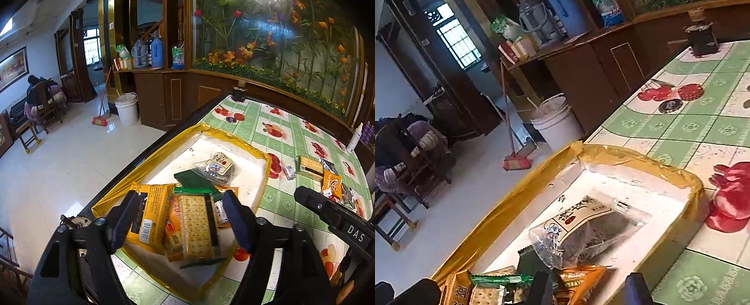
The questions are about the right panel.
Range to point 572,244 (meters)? 0.229 m.
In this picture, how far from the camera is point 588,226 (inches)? 9.3 in.
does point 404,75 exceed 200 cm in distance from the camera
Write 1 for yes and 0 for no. 1
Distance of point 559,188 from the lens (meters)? 0.350 m.
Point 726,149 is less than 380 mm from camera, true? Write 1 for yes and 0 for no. 1
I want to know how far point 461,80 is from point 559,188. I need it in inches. 145.7 in.
